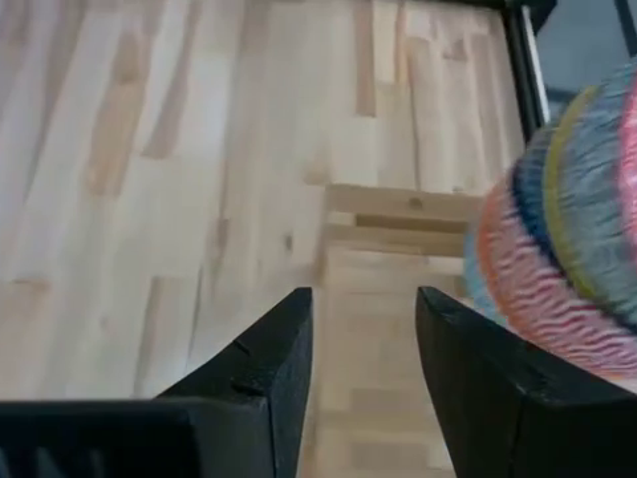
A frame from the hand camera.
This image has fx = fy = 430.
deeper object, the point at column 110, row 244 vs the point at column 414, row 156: the point at column 414, row 156
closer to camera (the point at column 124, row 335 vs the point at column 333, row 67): the point at column 124, row 335
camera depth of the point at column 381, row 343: 10.3 in
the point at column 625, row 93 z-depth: 6.4 in
